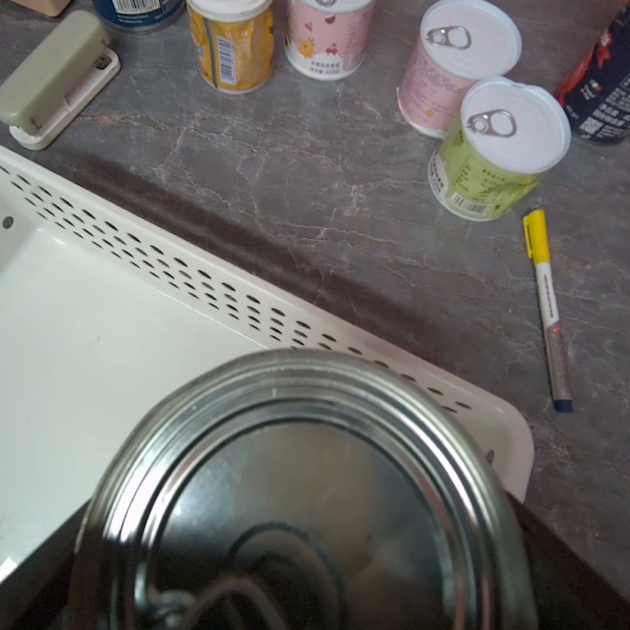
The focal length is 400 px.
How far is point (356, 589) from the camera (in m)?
0.076
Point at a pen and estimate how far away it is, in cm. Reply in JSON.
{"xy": [535, 221], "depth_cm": 30.8}
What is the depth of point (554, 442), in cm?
26.4
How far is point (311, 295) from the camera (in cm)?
28.8
